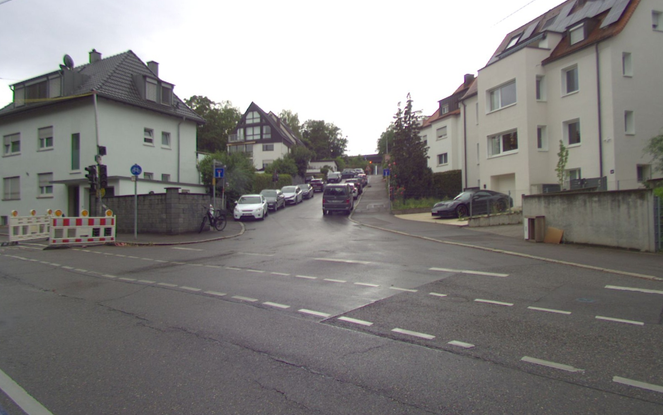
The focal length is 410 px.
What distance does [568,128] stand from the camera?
81.3 ft

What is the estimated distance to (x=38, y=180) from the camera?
2637 cm

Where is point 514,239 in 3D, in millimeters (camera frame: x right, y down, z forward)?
(6082, 1037, 14111)

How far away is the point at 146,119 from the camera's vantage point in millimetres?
26721

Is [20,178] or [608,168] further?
[20,178]

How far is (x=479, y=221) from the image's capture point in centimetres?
1808

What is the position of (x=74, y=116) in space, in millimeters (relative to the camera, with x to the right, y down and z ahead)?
(-15758, -5383, 24566)

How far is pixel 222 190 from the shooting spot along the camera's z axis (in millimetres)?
27376

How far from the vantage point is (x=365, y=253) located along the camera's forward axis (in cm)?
1156

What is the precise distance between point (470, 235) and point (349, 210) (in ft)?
41.8

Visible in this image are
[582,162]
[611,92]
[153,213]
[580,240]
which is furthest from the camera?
[582,162]

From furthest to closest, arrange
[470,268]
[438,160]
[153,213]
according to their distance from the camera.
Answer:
[438,160]
[153,213]
[470,268]

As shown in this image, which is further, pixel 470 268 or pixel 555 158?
pixel 555 158

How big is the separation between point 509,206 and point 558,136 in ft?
24.7

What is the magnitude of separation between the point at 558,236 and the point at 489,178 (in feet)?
53.3

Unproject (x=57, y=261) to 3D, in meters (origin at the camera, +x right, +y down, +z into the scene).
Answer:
(-7.57, 1.44, 11.15)

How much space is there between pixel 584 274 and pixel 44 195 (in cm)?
2961

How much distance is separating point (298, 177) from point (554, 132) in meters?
31.9

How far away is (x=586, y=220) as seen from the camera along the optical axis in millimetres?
12174

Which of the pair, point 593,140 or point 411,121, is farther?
point 411,121

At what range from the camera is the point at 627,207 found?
11047mm

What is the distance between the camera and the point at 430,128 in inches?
1934

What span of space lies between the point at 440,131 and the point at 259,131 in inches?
1319
